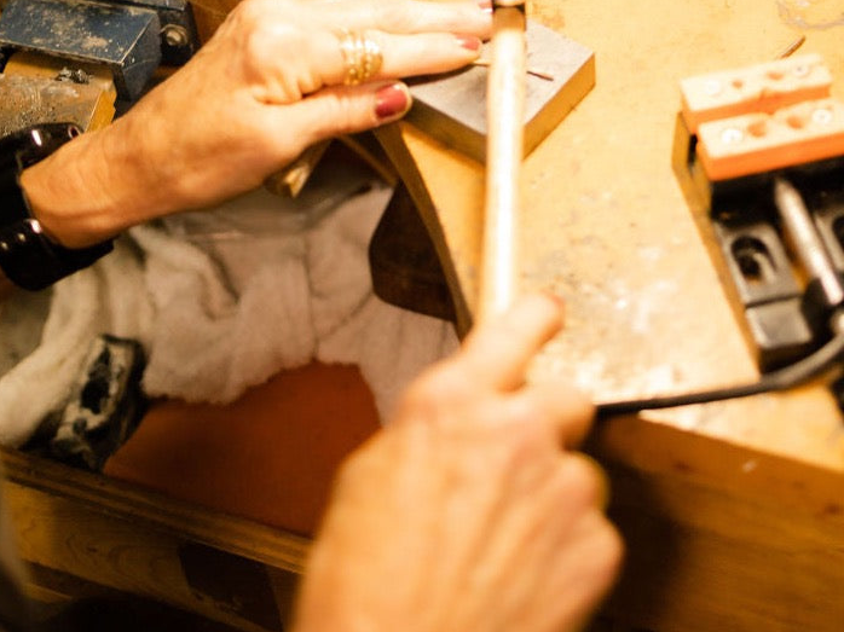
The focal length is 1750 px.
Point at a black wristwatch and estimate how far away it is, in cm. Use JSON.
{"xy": [16, 210], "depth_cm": 80.5}
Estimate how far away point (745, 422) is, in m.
0.64
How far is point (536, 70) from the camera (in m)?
0.72
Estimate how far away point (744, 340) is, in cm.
66.2
